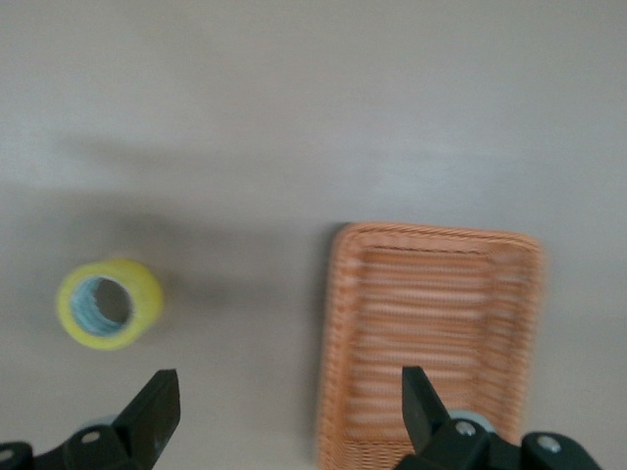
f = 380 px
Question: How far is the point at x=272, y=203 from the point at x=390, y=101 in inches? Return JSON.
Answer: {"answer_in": 7.8}

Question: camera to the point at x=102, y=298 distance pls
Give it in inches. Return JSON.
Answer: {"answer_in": 19.9}

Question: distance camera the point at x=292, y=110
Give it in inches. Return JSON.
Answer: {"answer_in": 19.0}

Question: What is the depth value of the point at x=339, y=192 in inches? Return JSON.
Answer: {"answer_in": 19.3}

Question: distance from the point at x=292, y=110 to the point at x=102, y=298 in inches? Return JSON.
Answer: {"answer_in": 14.0}

